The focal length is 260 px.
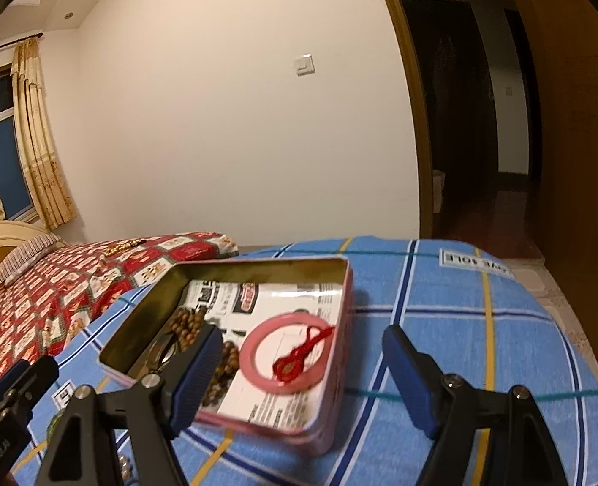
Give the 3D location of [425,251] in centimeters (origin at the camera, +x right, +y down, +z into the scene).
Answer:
(13.7, 0.8, 25.6)

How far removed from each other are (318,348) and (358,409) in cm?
6.3

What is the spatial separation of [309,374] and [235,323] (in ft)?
0.340

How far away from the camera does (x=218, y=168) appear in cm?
141.9

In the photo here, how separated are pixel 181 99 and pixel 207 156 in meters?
0.414

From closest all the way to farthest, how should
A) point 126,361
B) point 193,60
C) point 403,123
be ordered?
point 126,361, point 403,123, point 193,60

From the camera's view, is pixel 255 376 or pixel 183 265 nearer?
pixel 255 376

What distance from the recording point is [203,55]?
3.564 feet

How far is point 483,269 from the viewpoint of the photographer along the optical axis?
21.1 cm

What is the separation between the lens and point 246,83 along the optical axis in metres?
1.123

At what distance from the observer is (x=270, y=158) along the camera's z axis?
129.4 centimetres

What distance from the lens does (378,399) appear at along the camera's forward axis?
14.2cm

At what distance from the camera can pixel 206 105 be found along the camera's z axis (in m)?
1.239

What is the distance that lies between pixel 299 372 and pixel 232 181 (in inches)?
55.23

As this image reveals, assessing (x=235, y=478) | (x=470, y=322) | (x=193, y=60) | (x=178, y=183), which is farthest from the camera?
(x=178, y=183)

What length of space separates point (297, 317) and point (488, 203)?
2384 millimetres

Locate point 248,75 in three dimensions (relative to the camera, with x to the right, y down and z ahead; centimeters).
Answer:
(-25.2, -85.1, 109.8)

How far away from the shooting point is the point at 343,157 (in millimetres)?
1175

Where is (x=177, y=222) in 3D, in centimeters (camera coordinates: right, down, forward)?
(-88.7, -16.0, 174.0)

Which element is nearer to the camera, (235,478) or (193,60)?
(235,478)

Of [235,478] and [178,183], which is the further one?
[178,183]

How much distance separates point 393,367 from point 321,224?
1.314 metres

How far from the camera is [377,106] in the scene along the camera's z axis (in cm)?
100.4
